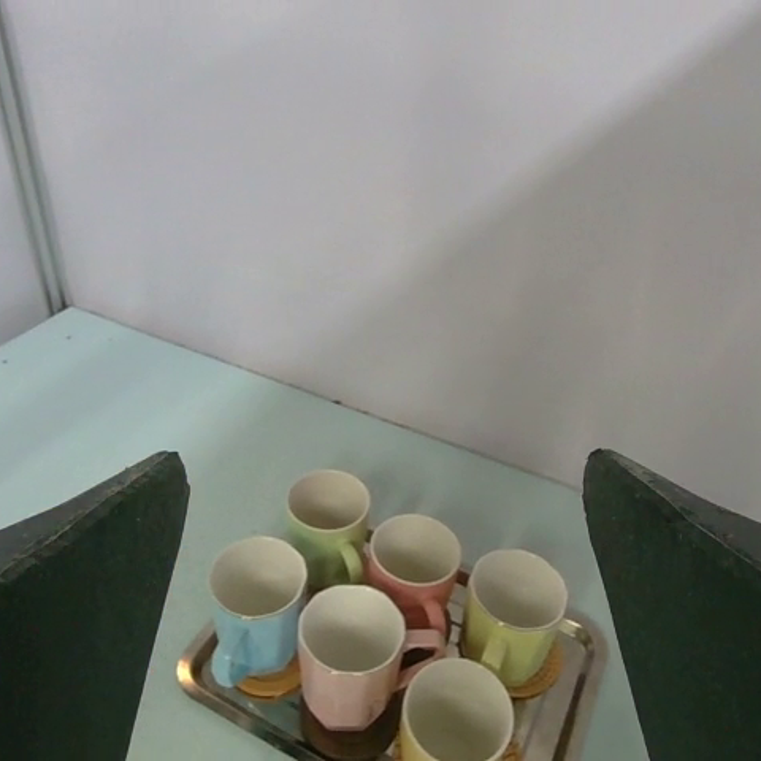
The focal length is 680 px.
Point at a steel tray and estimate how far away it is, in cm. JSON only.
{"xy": [547, 709], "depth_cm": 61.6}
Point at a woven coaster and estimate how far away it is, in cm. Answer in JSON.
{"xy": [271, 685], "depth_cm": 59.5}
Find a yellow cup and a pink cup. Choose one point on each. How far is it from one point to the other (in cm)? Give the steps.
Yellow cup: pixel (514, 587), depth ~ 60.2 cm
Pink cup: pixel (355, 641), depth ~ 56.2 cm
Offset in the image plane ~ 14.2 cm
Depth offset = 60.2 - 56.2 = 4.0 cm
Total distance = sqrt(offset in the image plane**2 + depth offset**2) = sqrt(14.2**2 + 4.0**2) = 14.8 cm
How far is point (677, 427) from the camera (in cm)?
77.0
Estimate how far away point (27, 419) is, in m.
0.88
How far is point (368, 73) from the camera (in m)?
0.72
